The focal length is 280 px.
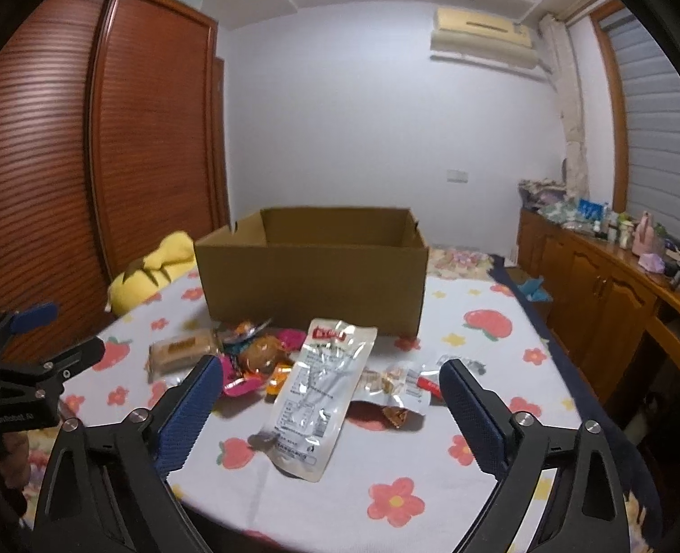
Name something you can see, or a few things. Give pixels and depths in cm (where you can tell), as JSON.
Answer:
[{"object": "desk", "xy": [384, 513], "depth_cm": 15.2}, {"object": "box", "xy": [312, 283], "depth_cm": 32.8}, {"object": "long clear pouch", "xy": [321, 389]}]

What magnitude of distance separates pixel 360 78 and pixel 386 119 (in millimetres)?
400

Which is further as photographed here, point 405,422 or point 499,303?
point 499,303

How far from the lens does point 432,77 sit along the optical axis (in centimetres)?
163.3

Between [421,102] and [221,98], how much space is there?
1661 mm

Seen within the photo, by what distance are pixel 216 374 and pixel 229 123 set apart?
254.5cm

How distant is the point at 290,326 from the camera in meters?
0.365

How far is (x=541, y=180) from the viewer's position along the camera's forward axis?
5.505ft

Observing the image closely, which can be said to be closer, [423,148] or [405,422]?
[405,422]

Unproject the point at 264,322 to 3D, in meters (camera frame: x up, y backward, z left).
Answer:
(-0.063, -0.368, 0.104)

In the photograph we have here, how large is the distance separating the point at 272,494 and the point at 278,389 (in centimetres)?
10.9

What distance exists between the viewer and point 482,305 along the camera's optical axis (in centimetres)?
43.3

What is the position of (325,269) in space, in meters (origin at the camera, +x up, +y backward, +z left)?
(0.008, -0.316, 0.017)

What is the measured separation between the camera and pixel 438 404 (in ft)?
0.826

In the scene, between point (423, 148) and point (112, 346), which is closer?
point (112, 346)

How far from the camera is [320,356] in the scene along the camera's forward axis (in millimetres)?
269

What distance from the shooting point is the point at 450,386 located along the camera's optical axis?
9.9cm

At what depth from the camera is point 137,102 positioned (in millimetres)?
658
